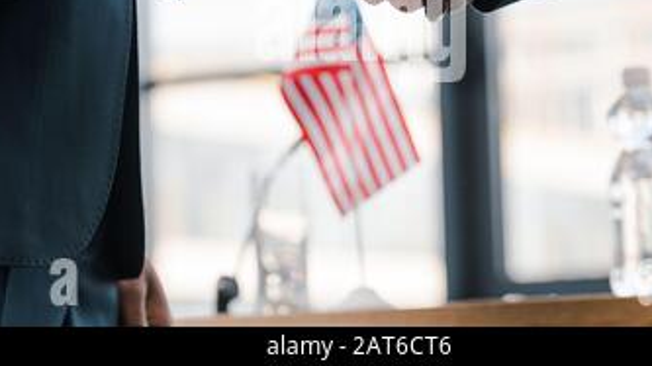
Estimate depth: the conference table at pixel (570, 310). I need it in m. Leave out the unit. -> 2.0
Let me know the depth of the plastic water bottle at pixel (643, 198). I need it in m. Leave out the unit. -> 2.5
